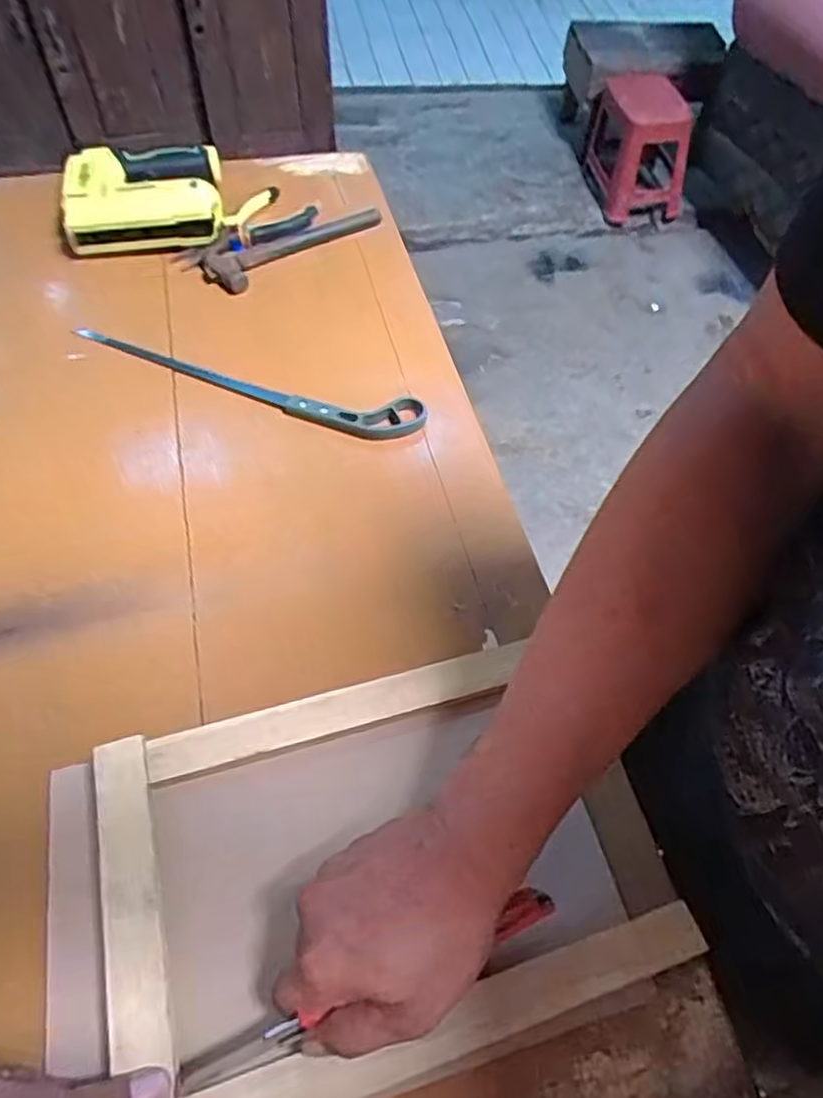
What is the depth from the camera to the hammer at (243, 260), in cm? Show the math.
Edge pixels: (180, 263), (382, 215)
Physical size across the view ≈ 21.5 cm
Apparent size = √((382 - 180)² + (263 - 215)²) = 208 px
Focal length ≈ 740 px
Depth = focal length × physical size / apparent size = 740 × 21.5 / 208 = 76.5 cm
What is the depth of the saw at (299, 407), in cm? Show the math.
Edge pixels: (80, 338), (427, 411)
Physical size across the view ≈ 30.5 cm
Apparent size = √((427 - 80)² + (411 - 338)²) = 355 px
Depth = focal length × physical size / apparent size = 740 × 30.5 / 355 = 63.6 cm
